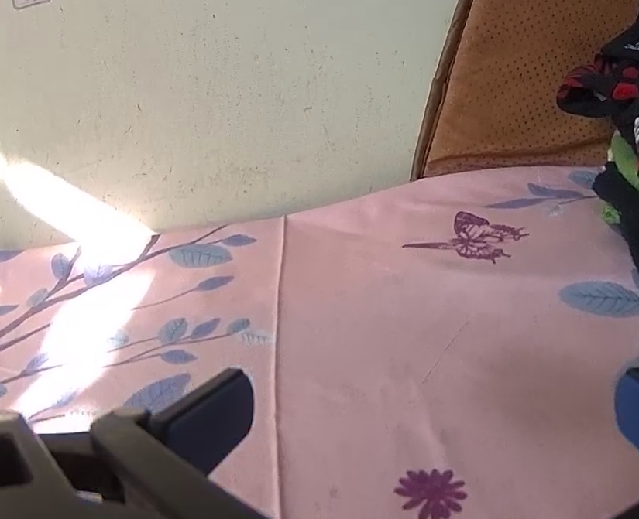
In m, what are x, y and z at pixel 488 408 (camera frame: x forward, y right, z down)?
(0.233, 0.070, 0.065)

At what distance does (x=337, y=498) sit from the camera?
0.676 feet

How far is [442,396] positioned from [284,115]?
25.5cm

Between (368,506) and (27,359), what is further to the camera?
(27,359)

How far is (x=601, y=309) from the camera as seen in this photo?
0.893ft

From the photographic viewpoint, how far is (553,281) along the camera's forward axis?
0.30 metres

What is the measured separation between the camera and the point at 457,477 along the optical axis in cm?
20.4

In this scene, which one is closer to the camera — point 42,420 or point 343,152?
point 42,420

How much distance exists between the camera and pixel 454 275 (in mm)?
325

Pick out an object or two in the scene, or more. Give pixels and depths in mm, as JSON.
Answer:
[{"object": "orange cushion", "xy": [529, 49], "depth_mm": 392}, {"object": "pink floral bedsheet", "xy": [397, 296], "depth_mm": 320}]

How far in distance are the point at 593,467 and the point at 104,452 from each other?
0.592 ft

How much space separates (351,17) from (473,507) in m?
0.33

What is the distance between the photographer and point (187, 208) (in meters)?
0.45

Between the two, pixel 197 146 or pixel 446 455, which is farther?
pixel 197 146

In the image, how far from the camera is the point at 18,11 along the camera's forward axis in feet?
1.17

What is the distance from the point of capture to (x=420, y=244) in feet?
1.19

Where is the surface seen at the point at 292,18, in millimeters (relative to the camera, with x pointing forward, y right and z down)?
(385, -25, -170)
